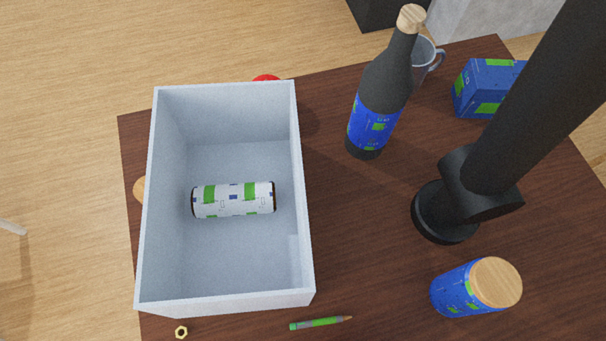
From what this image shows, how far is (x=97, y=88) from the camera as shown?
1.650m

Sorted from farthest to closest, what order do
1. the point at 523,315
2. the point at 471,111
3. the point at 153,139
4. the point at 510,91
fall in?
the point at 471,111, the point at 523,315, the point at 153,139, the point at 510,91

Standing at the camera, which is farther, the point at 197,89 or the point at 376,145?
the point at 376,145

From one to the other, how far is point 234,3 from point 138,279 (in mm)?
1812

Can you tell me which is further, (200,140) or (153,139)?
(200,140)

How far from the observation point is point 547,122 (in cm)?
30.1

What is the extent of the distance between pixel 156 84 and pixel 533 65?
65.39 inches

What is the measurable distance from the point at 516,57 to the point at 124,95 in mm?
1893

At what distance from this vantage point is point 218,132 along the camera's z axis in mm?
638

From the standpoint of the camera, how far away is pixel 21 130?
60.78 inches

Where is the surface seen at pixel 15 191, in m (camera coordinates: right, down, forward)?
(-1.127, 0.081, 1.429)

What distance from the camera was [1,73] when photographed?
65.61 inches

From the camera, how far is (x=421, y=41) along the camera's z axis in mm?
701

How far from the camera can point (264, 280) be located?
22.64 inches

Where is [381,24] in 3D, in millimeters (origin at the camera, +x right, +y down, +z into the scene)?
(395, -733, 1827)

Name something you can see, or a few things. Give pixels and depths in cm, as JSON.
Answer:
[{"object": "can", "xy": [233, 199], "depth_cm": 57.6}, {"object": "jar", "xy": [476, 288], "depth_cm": 43.6}, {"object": "bottle", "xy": [384, 88], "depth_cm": 49.9}, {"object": "pen", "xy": [318, 322], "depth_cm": 54.6}]

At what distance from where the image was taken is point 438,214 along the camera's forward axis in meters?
0.581

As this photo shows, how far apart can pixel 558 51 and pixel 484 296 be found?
29.5 cm
